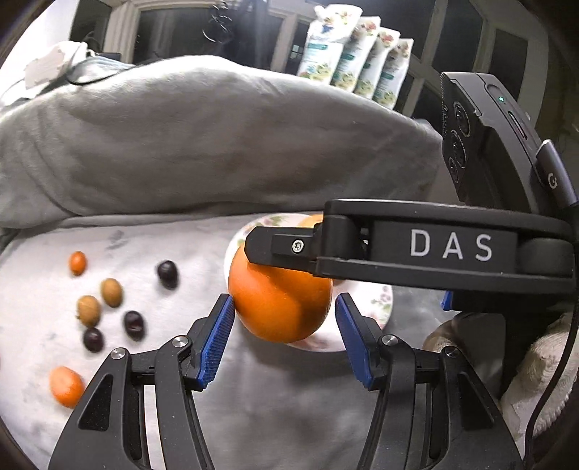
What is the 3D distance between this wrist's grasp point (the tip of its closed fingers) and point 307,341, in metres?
0.064

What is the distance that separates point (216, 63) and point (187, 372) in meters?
0.272

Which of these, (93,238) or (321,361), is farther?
(93,238)

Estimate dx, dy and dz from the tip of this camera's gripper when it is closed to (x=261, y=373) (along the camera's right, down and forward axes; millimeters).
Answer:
(-20, 77, 32)

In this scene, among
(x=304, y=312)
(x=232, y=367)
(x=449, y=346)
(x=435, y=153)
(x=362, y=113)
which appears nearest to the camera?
(x=449, y=346)

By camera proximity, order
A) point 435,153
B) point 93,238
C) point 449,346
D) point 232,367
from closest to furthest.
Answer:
point 449,346 → point 232,367 → point 93,238 → point 435,153

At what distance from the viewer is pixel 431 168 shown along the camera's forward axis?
382 millimetres

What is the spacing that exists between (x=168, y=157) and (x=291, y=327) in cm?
21.7

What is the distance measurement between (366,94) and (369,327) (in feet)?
1.728

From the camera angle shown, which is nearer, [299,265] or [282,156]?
[299,265]

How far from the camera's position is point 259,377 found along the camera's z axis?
0.159m

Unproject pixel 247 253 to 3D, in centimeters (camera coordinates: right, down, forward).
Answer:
(-1.9, 0.7, 11.0)

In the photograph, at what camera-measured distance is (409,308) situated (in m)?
0.245

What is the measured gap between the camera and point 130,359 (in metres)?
0.062

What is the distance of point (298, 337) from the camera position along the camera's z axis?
0.382 ft

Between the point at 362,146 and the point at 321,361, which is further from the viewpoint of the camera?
the point at 362,146

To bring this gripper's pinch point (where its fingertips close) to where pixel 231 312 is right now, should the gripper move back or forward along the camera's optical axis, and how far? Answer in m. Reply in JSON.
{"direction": "back", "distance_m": 0.018}

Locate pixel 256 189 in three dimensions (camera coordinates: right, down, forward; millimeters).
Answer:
(-38, -67, 289)

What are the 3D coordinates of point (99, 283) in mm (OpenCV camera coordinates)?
(-200, 47, 174)

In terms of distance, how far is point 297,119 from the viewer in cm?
24.0

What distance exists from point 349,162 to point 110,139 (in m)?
0.326

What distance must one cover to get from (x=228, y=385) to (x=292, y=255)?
0.136 m

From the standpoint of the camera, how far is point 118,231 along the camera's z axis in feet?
0.756

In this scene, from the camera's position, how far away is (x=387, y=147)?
1.047ft

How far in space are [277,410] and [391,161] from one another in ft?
1.288

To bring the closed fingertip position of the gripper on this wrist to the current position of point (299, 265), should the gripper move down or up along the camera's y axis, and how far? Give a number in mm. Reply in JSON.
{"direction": "up", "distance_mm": 25}

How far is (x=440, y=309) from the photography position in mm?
252
